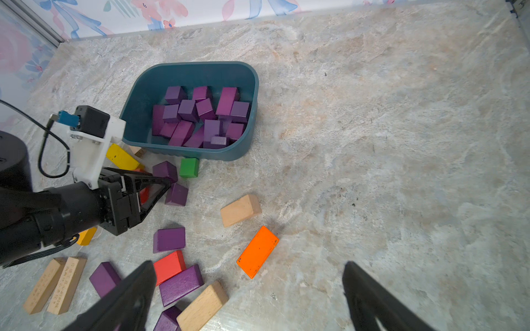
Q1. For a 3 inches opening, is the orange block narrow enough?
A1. Yes

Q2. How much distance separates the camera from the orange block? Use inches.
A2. Around 10.5 inches

